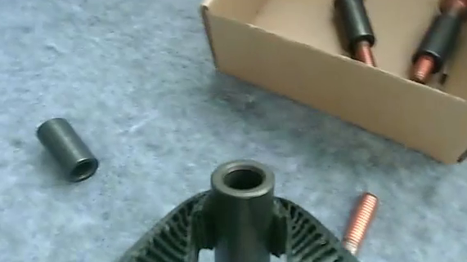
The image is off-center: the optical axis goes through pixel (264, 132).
Report the vector from the camera to the loose bolt as three numbers in inches, with axes x right, y down, z forward. (1.8, 1.7, 7.0)
